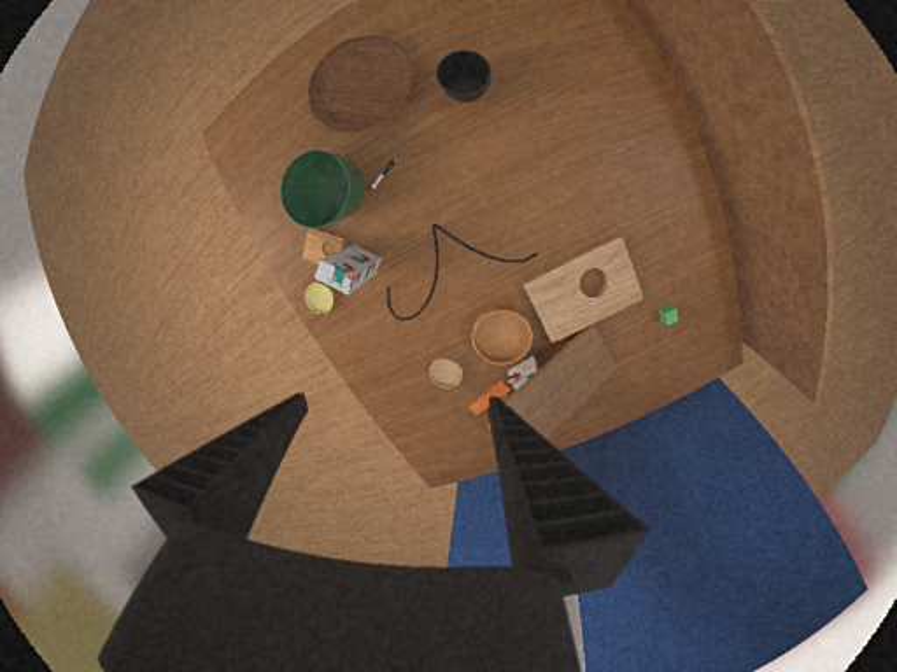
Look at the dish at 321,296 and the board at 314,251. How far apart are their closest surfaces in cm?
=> 2.7
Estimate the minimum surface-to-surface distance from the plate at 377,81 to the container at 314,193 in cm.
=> 3.4
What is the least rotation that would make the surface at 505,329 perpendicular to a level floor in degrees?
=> 90
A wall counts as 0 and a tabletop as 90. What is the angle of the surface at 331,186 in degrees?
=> 90
